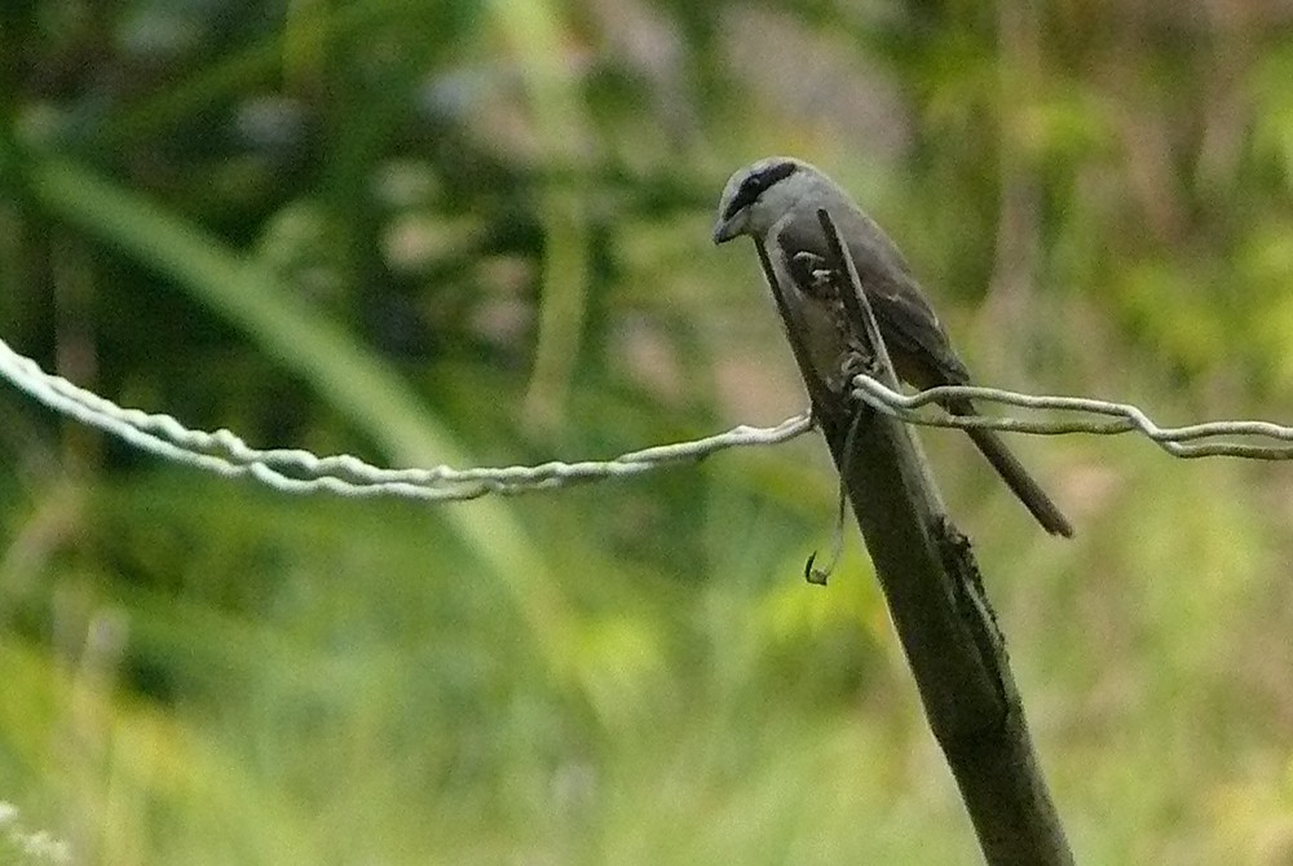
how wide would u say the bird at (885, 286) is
Just about 1.9 inches.
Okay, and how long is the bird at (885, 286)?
My estimate is 6.9 inches.
